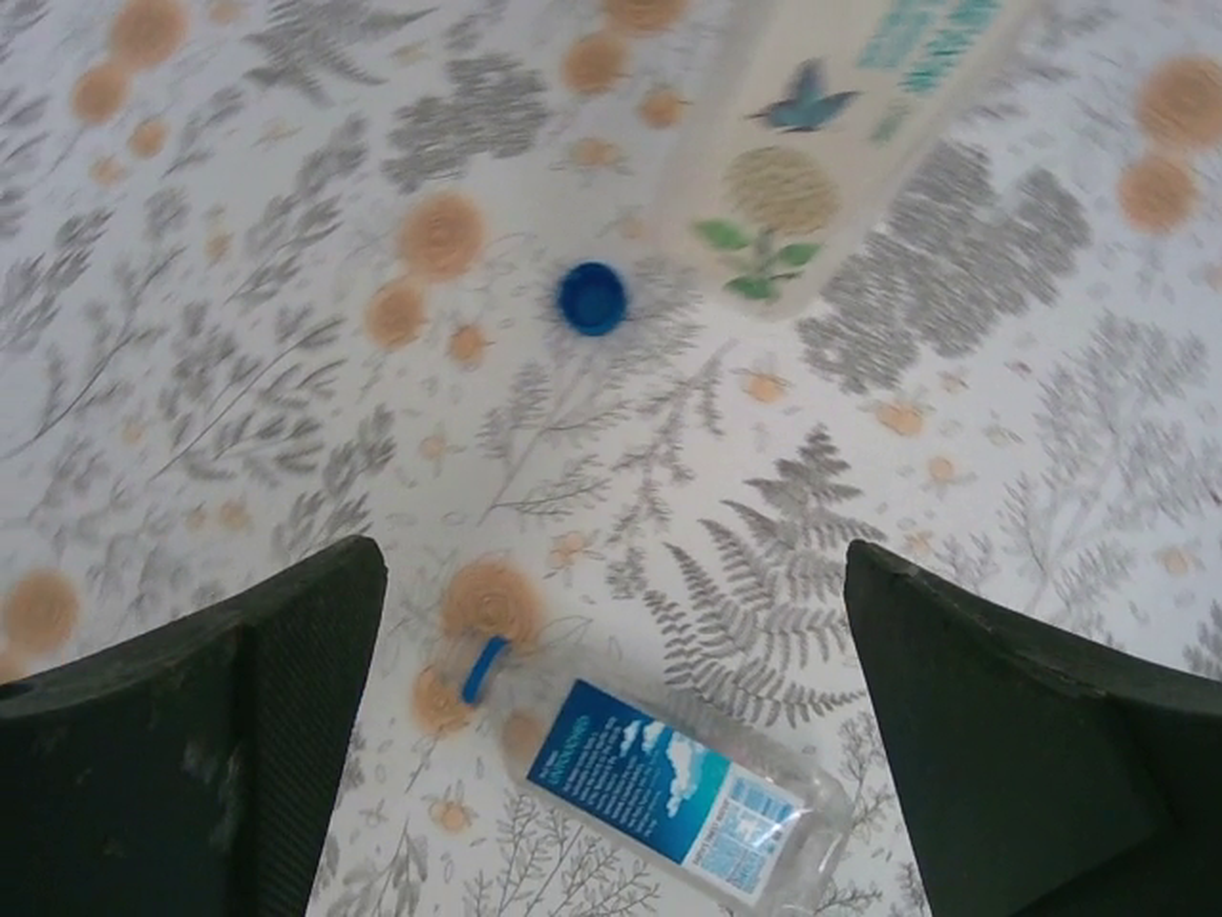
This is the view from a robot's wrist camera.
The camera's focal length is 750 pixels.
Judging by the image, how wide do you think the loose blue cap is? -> Something like 29 millimeters.
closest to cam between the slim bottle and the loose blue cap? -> The slim bottle is in front.
